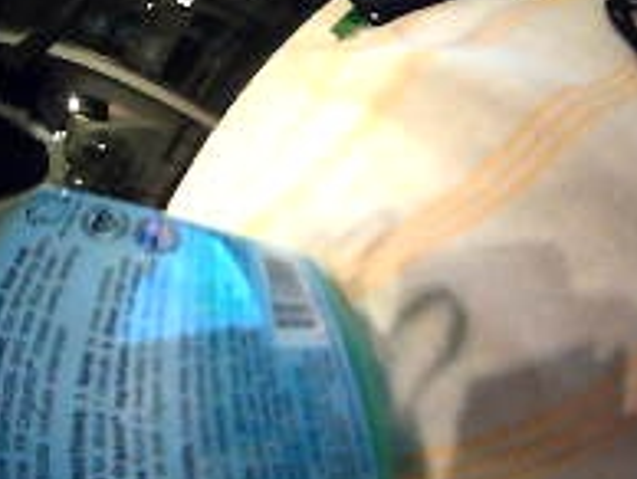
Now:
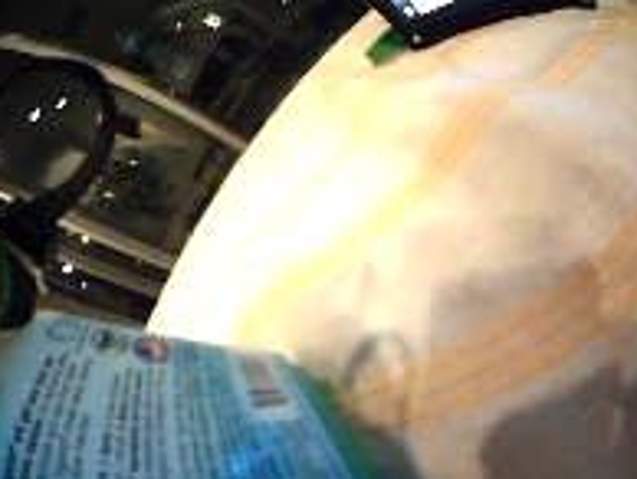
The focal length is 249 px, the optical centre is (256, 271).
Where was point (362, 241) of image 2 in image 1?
[325, 181]
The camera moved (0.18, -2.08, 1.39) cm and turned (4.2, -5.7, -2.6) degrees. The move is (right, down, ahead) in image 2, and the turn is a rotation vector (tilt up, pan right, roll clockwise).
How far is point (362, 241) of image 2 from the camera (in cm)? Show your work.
In image 1: (325, 181)
Lens distortion: too large to triangulate
Depth by eye ≈ 10.0 cm
